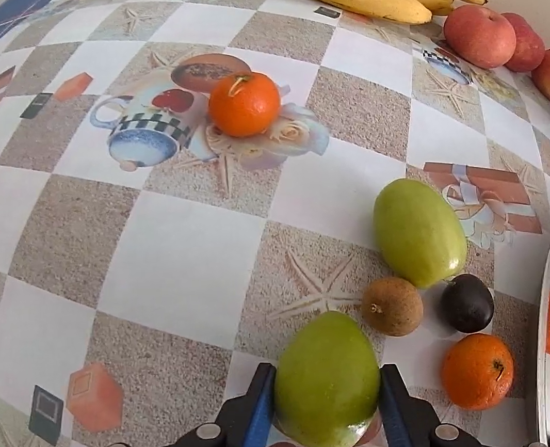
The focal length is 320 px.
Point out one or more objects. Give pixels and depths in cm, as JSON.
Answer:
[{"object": "orange", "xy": [476, 371], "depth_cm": 10.1}, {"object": "smooth green mango", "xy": [327, 379], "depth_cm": 9.2}]

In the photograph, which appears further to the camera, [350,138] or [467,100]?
[467,100]

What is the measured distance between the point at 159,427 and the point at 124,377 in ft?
0.085

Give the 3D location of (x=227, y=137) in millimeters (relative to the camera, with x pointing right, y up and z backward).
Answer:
(-27, 48, -169)

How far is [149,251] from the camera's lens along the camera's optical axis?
138 mm

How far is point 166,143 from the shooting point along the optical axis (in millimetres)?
164

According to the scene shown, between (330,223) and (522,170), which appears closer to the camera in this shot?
(330,223)

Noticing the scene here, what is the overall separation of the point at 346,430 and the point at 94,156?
0.182 metres

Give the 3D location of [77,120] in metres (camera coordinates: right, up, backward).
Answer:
(-0.127, 0.072, -0.168)

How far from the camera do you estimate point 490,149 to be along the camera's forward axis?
193mm

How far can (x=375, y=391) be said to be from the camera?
0.310 feet

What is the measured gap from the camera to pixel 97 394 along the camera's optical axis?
0.108 m

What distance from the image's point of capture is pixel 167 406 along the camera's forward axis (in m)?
0.110

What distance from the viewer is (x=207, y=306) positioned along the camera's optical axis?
0.130 metres

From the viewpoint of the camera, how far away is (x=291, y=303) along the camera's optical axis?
5.28 inches

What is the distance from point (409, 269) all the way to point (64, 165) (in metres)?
0.191

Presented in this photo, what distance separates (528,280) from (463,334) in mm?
71
